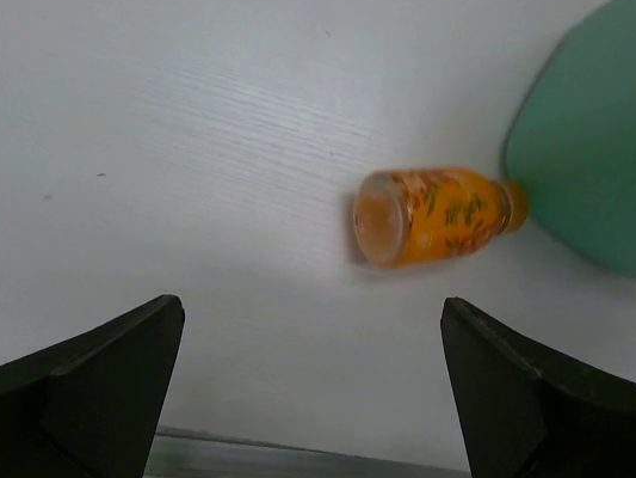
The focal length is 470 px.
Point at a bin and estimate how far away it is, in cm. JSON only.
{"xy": [628, 154], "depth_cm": 24.5}
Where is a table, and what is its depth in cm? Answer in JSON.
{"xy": [192, 118], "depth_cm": 30.9}
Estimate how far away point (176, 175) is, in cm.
30.8
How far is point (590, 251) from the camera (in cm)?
35.9
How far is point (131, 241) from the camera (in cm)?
30.4
